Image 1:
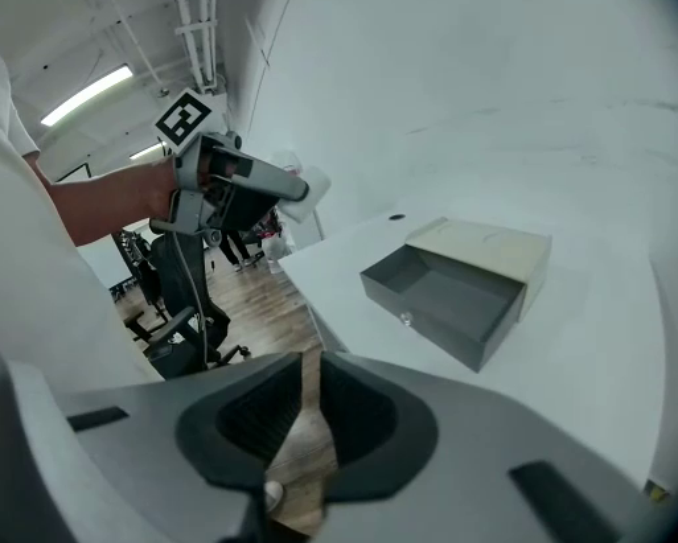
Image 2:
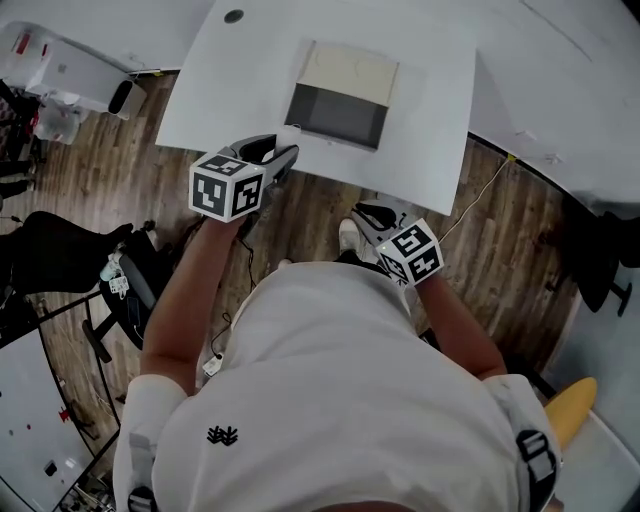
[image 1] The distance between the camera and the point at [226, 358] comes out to 115 centimetres.
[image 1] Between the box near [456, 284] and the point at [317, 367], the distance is 103 centimetres.
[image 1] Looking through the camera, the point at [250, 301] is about 198 centimetres away.
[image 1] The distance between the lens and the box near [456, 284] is 34 centimetres.
